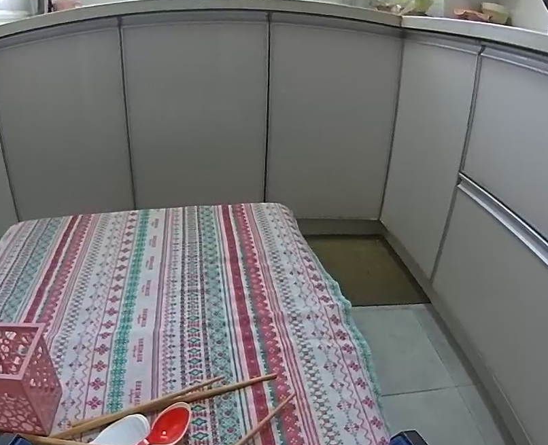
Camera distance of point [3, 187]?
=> Approximately 109.7 cm
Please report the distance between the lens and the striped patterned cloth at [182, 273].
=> Approximately 65.2 cm
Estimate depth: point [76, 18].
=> Approximately 97.0 cm
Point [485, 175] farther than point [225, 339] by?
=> Approximately 34.8 cm
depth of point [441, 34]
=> Approximately 97.6 cm
